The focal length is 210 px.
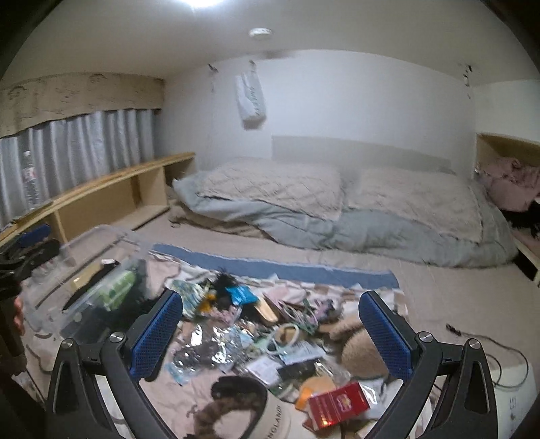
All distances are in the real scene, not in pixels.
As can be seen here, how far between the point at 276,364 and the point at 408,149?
989mm

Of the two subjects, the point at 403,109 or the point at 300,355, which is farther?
the point at 403,109

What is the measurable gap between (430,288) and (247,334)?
488 millimetres

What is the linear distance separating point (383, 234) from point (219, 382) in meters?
0.596

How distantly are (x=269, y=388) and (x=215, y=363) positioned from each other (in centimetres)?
11.2

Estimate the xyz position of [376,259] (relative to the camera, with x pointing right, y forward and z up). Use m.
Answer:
(0.330, 0.583, -0.097)

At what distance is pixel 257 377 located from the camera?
27.9 centimetres

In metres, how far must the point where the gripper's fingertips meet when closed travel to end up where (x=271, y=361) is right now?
0.261

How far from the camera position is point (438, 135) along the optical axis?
2.061ft

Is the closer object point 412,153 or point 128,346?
point 128,346

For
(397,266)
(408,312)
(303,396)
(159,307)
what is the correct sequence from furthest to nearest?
(397,266) → (408,312) → (303,396) → (159,307)

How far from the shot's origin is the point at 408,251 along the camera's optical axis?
1.748ft

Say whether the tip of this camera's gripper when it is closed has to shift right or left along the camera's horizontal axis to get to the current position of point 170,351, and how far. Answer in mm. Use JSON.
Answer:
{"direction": "left", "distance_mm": 193}

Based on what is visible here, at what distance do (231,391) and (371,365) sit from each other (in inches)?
9.07

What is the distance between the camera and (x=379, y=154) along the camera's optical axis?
87.2 centimetres

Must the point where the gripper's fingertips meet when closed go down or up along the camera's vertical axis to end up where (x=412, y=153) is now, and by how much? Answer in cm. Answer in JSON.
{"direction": "up", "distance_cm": 38.2}

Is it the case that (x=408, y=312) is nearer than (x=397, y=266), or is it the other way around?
(x=408, y=312)

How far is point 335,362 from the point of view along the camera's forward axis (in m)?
0.300

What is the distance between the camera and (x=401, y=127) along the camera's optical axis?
2.457ft

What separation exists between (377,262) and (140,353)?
636 millimetres

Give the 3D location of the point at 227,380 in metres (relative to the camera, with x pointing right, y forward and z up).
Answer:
(-0.071, 0.278, -0.254)

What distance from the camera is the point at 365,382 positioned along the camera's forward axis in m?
0.248

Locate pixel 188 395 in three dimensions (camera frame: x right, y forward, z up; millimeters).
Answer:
(-140, 253, -287)

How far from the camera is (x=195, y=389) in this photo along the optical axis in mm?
266

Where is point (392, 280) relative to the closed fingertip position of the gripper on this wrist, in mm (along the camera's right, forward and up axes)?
(333, 360, -105)

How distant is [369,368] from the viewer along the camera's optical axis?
0.255 m

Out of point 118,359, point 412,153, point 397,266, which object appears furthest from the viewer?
point 412,153
